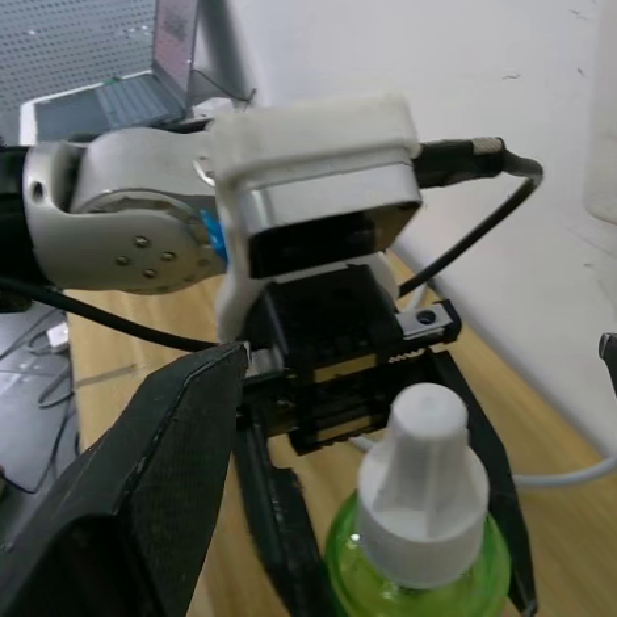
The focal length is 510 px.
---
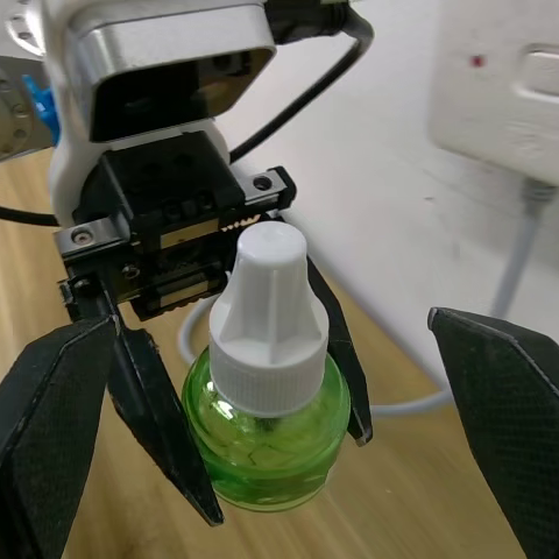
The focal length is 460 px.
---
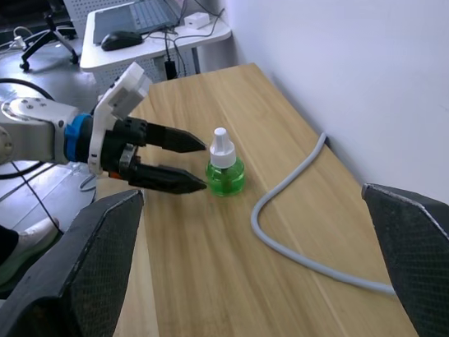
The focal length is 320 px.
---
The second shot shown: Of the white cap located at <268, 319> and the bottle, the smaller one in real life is the white cap.
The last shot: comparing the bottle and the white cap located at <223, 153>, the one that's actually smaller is the white cap.
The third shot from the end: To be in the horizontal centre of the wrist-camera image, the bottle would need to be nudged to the left.
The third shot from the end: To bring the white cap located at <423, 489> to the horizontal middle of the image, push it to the left.
